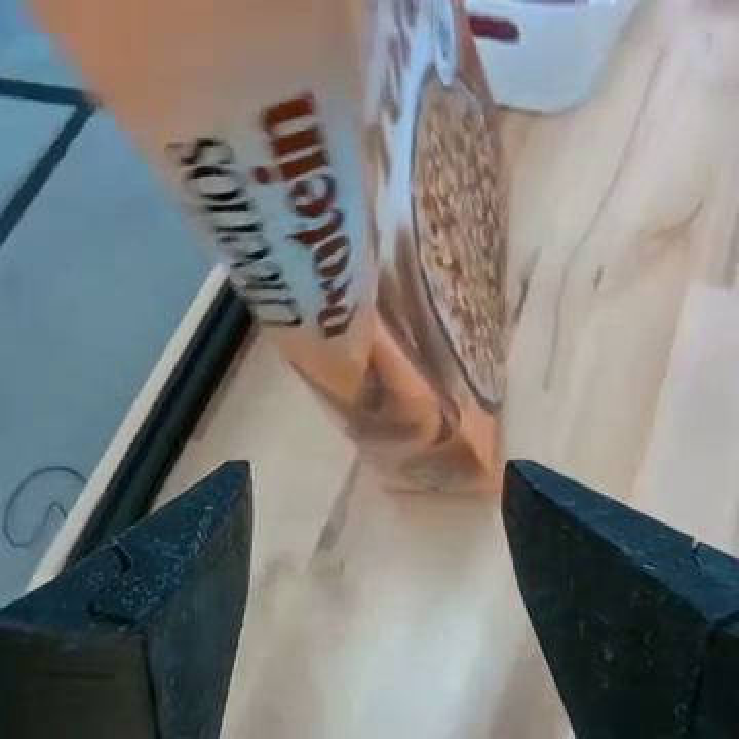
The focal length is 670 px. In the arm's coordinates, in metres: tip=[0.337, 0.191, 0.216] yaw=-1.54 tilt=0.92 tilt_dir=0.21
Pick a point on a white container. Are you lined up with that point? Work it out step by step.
White container: at (547, 42)
Going straight down, the gripper lands at: (459, 674)
Gap right in the picture ≈ 0.090 m
Gap up in the picture ≈ 0.322 m
Picture right, in the arm's axes = (cos(yaw), sin(yaw)) = (cos(-1.54), sin(-1.54)) = (0.031, -1.000)
Picture up, in the arm's axes = (-sin(yaw), cos(yaw)) = (1.000, 0.031)
Move = gap right * picture right + gap up * picture up = 0.090 * (0.031, -1.000) + 0.322 * (1.000, 0.031) = (0.325, -0.080) m
Goal = tip + move = (0.337, 0.191) + (0.325, -0.080) = (0.662, 0.111) m
Distance to move = sqrt(0.325^2 + (-0.080)^2) = 0.335 m
Lined up (within 0.02 m)? 0.335 >= 0.02, so no
